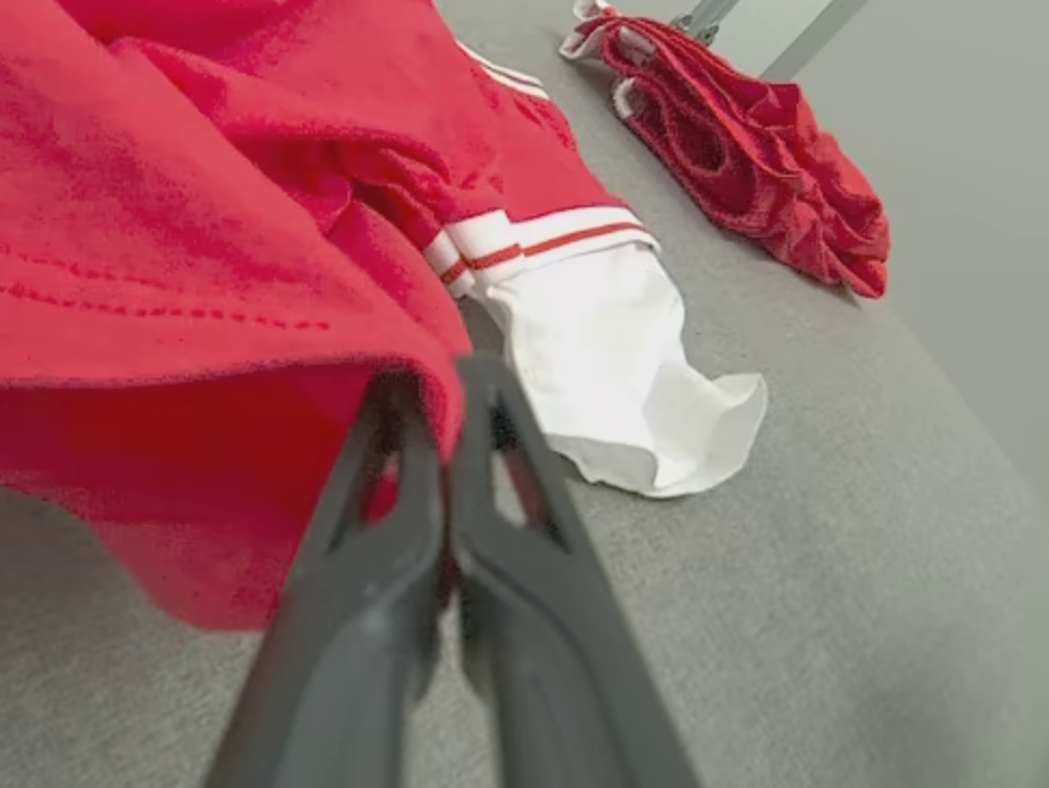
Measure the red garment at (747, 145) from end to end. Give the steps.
Physical size ≈ 19.0 cm
Edge pixels: (636, 18), (878, 296)
Size in the image = √((878 - 636)² + (296 - 18)²) = 369 px
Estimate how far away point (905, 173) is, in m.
1.172
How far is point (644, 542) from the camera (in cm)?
29.4
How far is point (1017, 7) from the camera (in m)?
1.081
